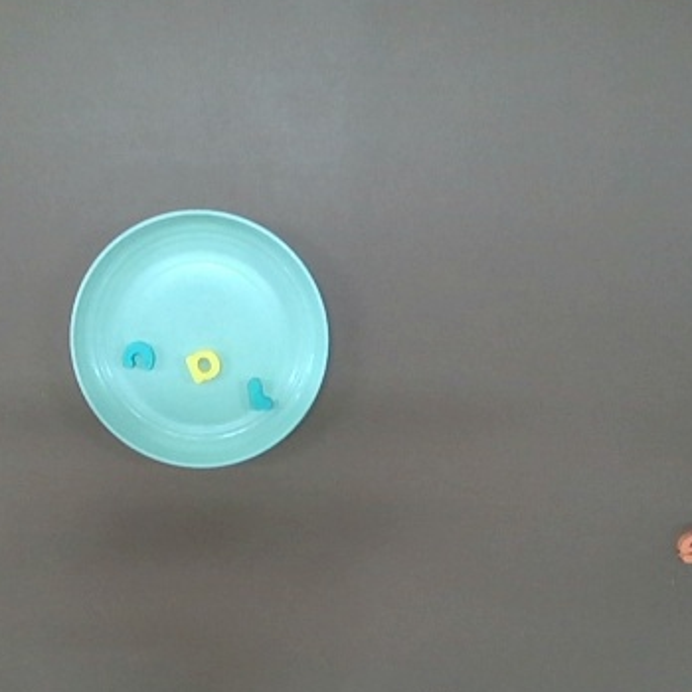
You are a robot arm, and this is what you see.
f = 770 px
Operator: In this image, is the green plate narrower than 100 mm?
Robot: No
